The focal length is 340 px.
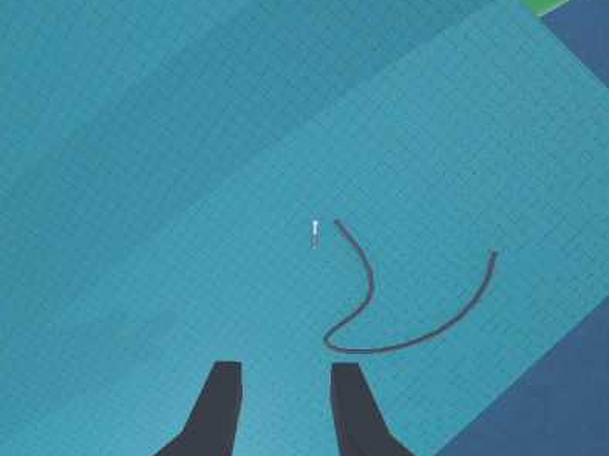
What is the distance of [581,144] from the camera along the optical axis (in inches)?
11.40

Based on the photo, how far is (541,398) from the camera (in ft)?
3.623

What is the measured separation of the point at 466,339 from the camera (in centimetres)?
31.9

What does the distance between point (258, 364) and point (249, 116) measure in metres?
0.220

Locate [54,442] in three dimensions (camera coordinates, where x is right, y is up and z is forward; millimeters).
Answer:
(-256, -220, 320)

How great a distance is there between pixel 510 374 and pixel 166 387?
12.95 inches

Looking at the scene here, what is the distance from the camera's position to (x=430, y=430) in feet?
1.104

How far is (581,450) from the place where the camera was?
3.779 ft

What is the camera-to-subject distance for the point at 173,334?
0.997 ft

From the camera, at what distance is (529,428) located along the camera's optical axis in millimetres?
1126

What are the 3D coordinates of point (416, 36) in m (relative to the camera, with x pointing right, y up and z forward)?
(0.081, 0.140, 0.268)

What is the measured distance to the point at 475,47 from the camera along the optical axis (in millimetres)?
271

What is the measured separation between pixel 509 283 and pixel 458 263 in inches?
1.98

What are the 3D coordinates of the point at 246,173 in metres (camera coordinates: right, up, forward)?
(-0.049, 0.043, 0.280)

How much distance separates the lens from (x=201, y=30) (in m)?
0.258
